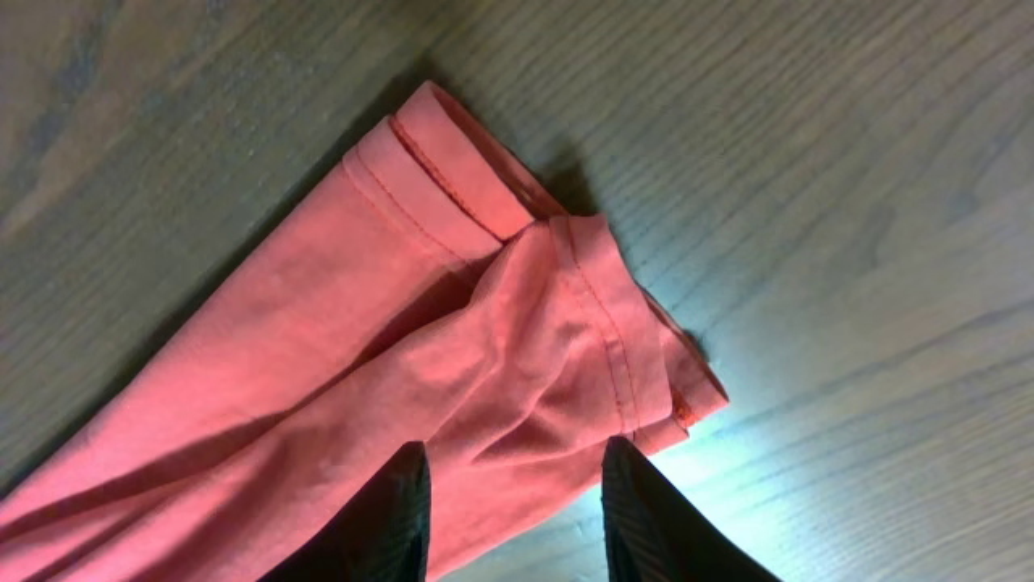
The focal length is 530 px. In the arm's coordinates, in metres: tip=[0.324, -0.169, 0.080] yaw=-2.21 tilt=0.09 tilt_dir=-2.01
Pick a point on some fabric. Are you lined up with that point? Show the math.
Fabric: at (437, 317)
Going straight down, the gripper lands at: (493, 305)
Gap right in the picture ≈ -0.018 m
Gap up in the picture ≈ -0.010 m
Picture right, in the arm's axes = (cos(yaw), sin(yaw)) = (cos(-2.21), sin(-2.21)) = (-0.597, -0.803)
Picture up, in the arm's axes = (-sin(yaw), cos(yaw)) = (0.803, -0.597)
Move = gap right × picture right + gap up × picture up = -0.018 × (-0.597, -0.803) + (-0.010) × (0.803, -0.597) = (0.003, 0.020) m
New position = tip + move = (0.324, -0.169) + (0.003, 0.020) = (0.327, -0.149) m
Distance to move = √(0.003² + 0.020²) = 0.02022 m
Lined up (within 0.02 m)? 0.02022 ≥ 0.02, so no
